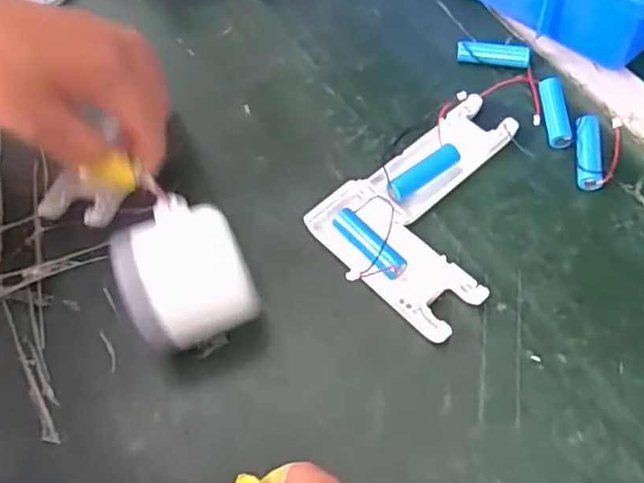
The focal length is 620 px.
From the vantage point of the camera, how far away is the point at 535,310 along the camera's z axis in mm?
327

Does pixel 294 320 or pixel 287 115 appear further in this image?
pixel 287 115

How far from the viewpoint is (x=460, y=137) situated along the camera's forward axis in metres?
0.382

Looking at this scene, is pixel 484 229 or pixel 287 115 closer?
pixel 484 229

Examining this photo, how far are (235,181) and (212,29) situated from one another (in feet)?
0.482

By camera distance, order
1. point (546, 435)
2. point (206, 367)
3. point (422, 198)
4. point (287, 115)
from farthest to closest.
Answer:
1. point (287, 115)
2. point (422, 198)
3. point (206, 367)
4. point (546, 435)

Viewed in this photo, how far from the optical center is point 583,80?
40.0 centimetres

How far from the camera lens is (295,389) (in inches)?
12.66

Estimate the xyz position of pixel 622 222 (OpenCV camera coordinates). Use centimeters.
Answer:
(17.5, -1.1, 34.8)

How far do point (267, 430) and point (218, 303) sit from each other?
6.6cm

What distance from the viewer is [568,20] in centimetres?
39.2

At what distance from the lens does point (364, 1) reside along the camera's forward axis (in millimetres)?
461

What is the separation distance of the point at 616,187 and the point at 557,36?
124 millimetres

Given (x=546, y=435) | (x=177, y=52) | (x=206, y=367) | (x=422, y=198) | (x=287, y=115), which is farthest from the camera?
(x=177, y=52)

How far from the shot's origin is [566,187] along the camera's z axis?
36.2 centimetres

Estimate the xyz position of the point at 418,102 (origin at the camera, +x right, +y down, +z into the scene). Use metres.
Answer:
(0.065, -0.094, 0.406)

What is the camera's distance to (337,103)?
0.410 metres

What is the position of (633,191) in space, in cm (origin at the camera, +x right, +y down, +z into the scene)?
(18.6, -2.9, 35.5)

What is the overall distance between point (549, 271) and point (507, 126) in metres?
0.097

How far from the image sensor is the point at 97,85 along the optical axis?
12.45 inches

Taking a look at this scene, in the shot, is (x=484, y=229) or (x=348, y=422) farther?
(x=484, y=229)

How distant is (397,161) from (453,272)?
8.2 cm

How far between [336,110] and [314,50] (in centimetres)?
6.4
